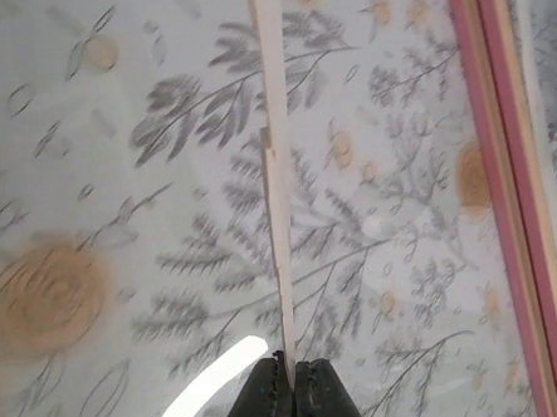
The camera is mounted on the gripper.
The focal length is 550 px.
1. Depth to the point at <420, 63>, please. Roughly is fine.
25 cm
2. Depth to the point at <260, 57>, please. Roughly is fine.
18 cm
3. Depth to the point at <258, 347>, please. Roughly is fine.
18 cm
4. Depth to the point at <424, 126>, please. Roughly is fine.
25 cm
